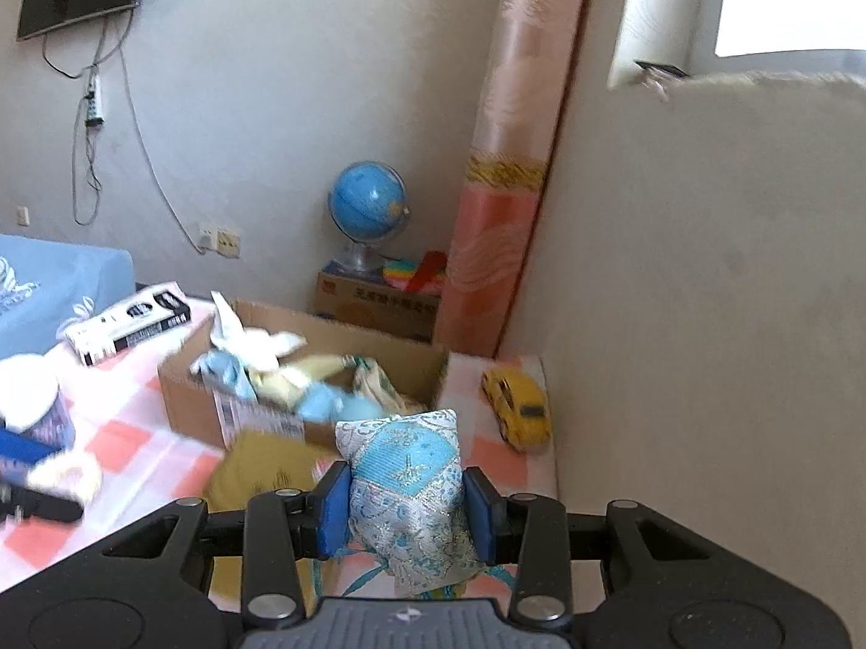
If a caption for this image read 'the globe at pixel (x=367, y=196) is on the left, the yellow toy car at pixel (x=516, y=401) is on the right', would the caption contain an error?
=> No.
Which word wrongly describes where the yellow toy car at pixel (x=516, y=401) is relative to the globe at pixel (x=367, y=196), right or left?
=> Left.
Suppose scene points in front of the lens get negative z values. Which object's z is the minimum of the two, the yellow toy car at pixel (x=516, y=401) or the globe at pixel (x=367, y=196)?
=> The globe.
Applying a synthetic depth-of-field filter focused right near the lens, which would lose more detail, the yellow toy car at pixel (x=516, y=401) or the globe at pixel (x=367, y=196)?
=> The globe.
